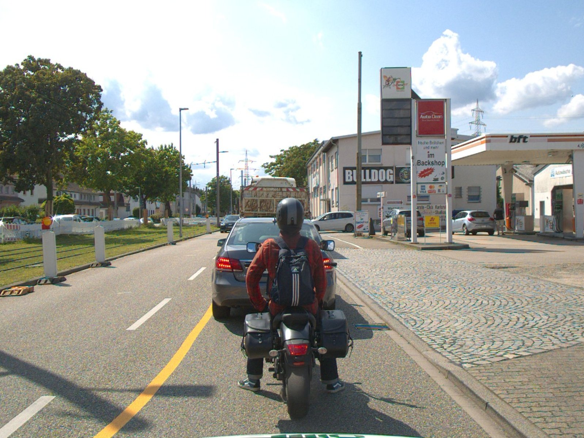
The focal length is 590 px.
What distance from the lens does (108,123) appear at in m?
57.9

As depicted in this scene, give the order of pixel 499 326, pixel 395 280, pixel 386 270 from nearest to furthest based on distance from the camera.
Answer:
pixel 499 326
pixel 395 280
pixel 386 270

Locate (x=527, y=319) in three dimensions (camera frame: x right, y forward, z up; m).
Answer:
(3.25, 8.19, -1.33)

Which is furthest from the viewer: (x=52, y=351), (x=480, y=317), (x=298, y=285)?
(x=480, y=317)

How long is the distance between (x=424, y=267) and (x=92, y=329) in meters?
10.2

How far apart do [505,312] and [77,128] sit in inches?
1603

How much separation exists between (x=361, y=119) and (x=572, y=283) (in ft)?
84.3

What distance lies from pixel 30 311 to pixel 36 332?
7.25ft

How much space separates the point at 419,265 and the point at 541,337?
9499mm

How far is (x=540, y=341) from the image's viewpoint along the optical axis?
6920 mm

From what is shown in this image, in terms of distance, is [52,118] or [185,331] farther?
[52,118]

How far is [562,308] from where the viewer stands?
8.89m

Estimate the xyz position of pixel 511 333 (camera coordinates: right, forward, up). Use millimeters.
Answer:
(2756, 7429, -1365)

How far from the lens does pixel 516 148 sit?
28722 millimetres

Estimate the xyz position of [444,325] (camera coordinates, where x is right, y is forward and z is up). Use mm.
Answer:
(2073, 8067, -1378)

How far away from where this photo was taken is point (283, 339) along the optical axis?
448cm

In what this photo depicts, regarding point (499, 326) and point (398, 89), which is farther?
point (398, 89)

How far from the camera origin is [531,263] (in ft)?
53.3

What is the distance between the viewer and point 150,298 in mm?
11045

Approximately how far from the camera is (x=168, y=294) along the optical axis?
11330mm

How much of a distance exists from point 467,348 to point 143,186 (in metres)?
70.5

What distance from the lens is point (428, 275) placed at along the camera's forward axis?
1394 cm

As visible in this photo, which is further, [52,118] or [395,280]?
[52,118]
